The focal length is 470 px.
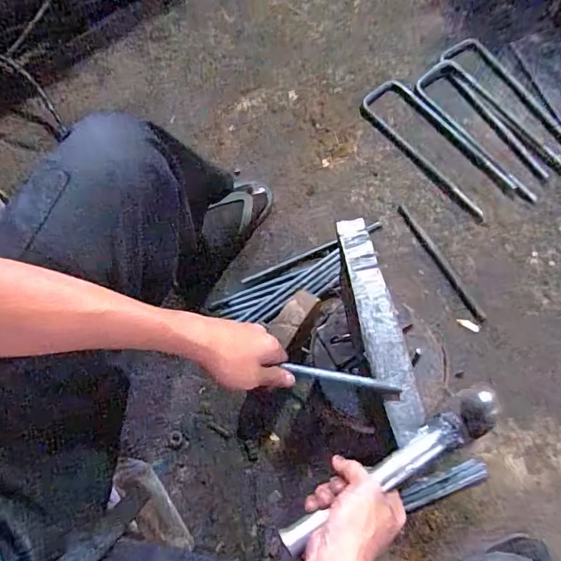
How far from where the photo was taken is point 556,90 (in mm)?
1070

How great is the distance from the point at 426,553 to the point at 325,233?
60.3 cm

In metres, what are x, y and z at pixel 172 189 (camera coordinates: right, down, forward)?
(-0.118, -0.098, 0.503)

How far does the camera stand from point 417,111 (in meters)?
1.047

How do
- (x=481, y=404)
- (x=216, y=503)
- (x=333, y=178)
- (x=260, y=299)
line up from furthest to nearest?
(x=333, y=178) → (x=260, y=299) → (x=216, y=503) → (x=481, y=404)

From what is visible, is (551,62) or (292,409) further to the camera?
(551,62)

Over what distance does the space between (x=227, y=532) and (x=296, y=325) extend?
1.258ft

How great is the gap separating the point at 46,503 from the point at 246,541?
477 mm

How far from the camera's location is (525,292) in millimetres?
932

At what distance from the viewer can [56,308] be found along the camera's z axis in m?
0.361

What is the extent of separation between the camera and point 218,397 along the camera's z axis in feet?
2.840

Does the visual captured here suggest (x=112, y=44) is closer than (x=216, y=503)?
No

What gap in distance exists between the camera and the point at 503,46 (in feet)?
3.560

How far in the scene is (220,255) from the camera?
913 millimetres

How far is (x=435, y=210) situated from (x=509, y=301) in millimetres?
226

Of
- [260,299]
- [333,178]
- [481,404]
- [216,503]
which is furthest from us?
[333,178]

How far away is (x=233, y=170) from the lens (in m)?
1.005

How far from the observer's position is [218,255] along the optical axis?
2.993ft

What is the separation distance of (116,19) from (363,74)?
59.4 centimetres

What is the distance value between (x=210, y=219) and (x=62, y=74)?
509 millimetres

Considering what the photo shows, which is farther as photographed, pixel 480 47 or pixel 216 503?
pixel 480 47

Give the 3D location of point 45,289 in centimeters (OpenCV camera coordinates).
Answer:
(-18.7, 0.7, 35.9)

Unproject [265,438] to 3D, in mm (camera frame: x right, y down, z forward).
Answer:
(-29, 290, 843)
